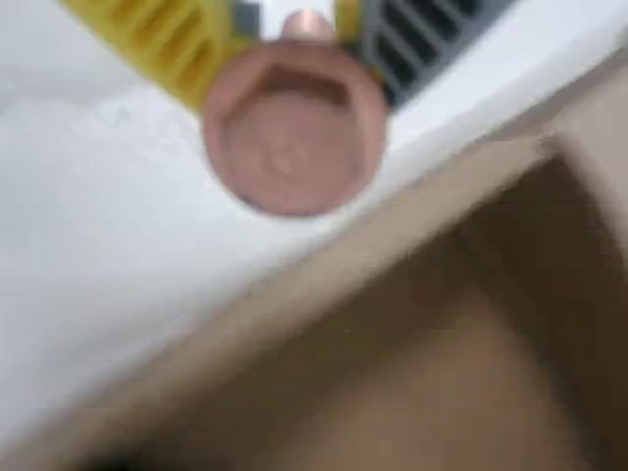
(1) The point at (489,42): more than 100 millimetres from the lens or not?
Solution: Yep.
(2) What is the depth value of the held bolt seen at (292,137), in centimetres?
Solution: It's about 7.3 centimetres away.
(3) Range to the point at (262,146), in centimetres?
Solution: Maybe 7.5 centimetres.
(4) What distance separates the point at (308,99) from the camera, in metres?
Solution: The camera is 0.071 metres from the point at (308,99).
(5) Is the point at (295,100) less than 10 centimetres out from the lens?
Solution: Yep.
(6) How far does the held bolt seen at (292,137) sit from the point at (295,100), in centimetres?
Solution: The distance is about 0.6 centimetres.
